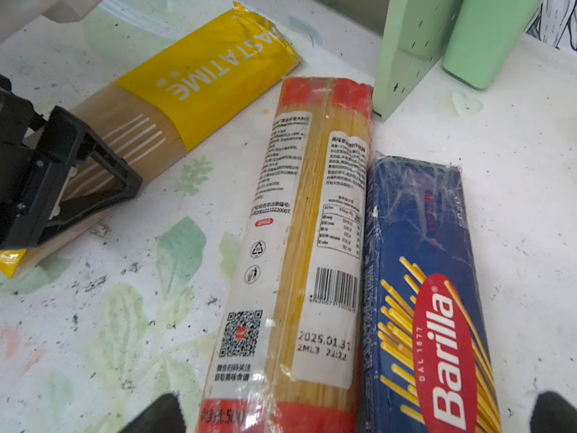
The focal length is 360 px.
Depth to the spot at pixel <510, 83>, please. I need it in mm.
345
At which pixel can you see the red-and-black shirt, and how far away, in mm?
not in frame
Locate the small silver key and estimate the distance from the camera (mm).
not in this picture
